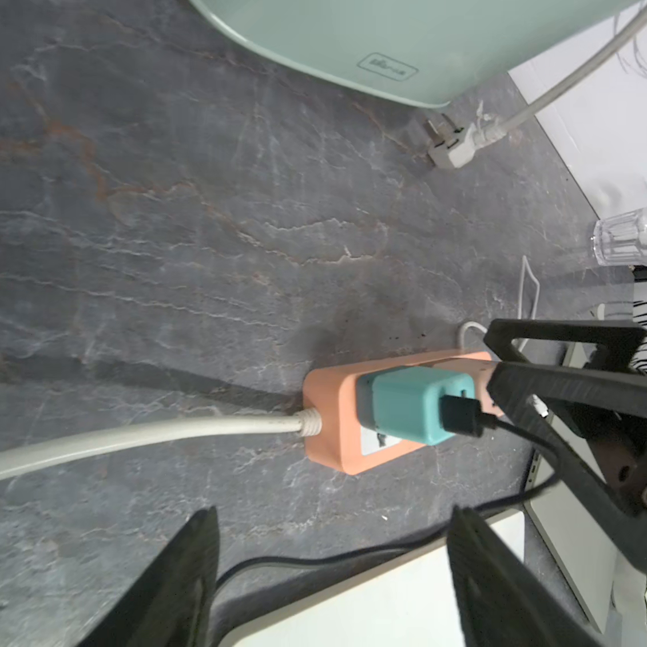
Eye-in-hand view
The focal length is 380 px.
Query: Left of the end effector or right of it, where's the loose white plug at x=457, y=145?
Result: right
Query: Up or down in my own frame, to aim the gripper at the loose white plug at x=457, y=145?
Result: up
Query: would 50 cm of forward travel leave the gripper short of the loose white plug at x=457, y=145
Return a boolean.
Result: false
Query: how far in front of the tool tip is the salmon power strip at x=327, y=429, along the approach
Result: 9.1 cm
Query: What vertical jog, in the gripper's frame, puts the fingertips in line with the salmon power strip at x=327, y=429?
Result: 5.7 cm down
